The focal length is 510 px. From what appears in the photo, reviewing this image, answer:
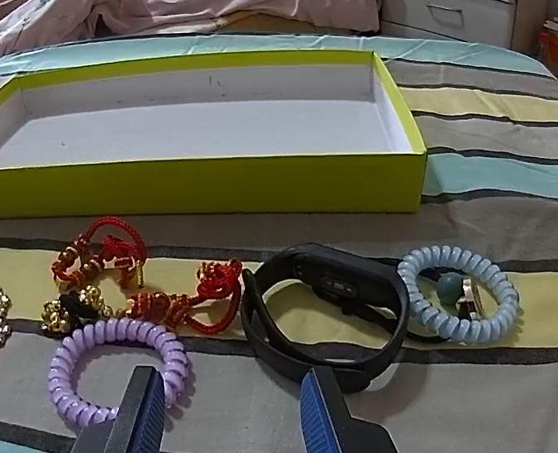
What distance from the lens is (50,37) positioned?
2.400 feet

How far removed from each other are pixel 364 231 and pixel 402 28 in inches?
49.29

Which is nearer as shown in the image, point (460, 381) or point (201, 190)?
point (460, 381)

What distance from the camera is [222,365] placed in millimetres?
181

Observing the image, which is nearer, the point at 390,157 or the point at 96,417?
the point at 96,417

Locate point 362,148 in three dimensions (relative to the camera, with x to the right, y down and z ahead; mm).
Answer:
(50, -47, 299)

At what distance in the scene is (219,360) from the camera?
183 mm

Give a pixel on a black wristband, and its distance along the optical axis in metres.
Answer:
[324,317], 0.199 metres

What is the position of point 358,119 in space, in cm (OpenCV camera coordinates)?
(5.3, -7.1, 32.9)

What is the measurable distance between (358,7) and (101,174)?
1.184 m

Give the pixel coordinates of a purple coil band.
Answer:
[119, 366]

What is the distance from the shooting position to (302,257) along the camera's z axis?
0.200 meters

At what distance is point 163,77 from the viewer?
1.170 feet

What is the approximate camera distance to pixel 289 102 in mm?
348

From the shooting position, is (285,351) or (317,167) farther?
(317,167)

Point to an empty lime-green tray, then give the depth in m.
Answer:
(167, 188), 0.240 m

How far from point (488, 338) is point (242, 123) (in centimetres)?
20.7

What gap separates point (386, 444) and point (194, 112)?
0.289 meters

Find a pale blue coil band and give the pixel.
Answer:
[460,304]

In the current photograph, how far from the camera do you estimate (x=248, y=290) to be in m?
0.189

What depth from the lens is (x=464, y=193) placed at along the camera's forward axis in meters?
0.261
